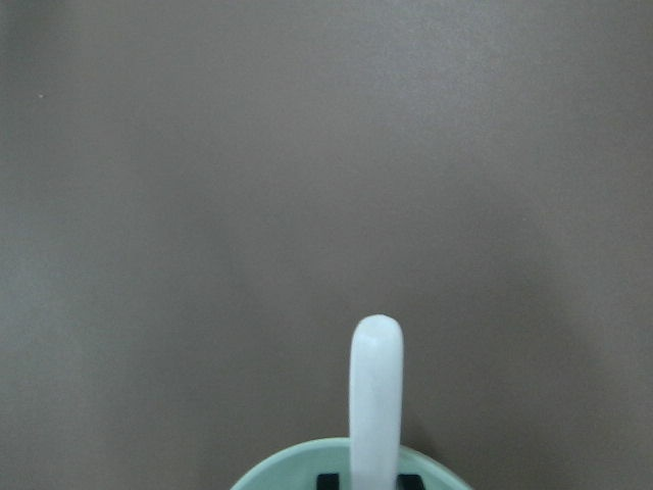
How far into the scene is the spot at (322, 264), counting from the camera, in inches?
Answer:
roughly 9.9 in
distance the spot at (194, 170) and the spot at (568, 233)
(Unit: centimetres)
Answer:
roughly 20.8 cm
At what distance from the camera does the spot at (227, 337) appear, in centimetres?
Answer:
roughly 26.3 cm
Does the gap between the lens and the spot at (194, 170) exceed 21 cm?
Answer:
yep
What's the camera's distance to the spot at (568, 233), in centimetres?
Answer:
roughly 21.5 cm
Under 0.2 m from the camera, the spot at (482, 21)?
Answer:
nope
